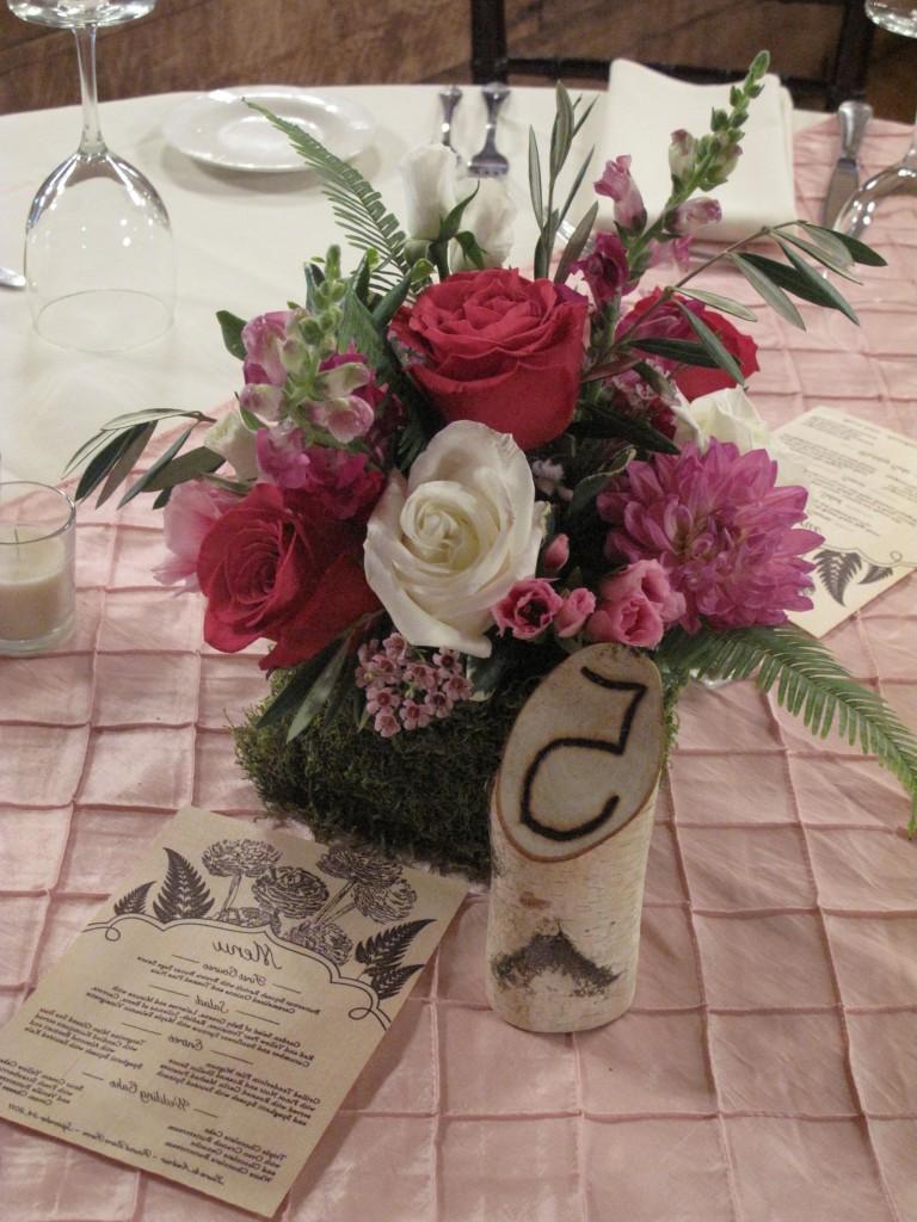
What's the depth to the white napkin at pixel (x=691, y=111)? Its depth is about 1.72 m.
how far away is the knife at pixel (x=847, y=159) from the camera in this shot Close to 1.71 m.
What is the Euclidean distance between the fork at pixel (x=490, y=152) and the white dinner plate at pixel (x=256, y=134)? Close to 0.19 m.
Give the depth of the white dinner plate at pixel (x=256, y=134) relative to the camera. Depth: 1.69 m.
Which of these two is further from the camera: the fork at pixel (x=490, y=152), the surface at (x=349, y=690)? The more distant is the fork at pixel (x=490, y=152).
Say the depth of the surface at (x=648, y=234). Close to 1.07 m.
